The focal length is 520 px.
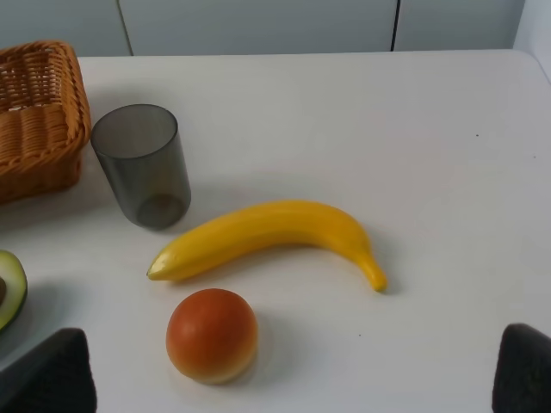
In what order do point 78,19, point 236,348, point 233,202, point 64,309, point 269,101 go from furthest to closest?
point 78,19
point 269,101
point 233,202
point 64,309
point 236,348

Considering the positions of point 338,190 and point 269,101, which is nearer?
point 338,190

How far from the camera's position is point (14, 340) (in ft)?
1.35

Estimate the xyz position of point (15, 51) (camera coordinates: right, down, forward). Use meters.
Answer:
(-0.281, -0.168, 0.567)

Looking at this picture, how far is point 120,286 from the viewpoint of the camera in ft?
1.45

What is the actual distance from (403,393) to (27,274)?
322 millimetres

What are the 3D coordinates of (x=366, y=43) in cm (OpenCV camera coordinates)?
(12.0, -22.2, 71.2)

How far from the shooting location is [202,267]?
431mm

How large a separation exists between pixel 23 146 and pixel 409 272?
40.0cm

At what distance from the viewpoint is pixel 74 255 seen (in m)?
0.46

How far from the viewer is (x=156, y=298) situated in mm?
435

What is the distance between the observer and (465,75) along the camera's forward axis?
0.63 metres

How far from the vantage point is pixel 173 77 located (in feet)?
2.10

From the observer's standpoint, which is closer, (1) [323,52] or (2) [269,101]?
(2) [269,101]

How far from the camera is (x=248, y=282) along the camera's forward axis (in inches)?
17.40

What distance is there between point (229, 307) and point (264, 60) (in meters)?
0.39

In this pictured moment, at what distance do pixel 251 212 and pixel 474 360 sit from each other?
0.684ft

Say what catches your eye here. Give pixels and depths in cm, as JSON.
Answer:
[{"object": "orange-red fruit", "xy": [213, 333], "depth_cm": 35.5}]
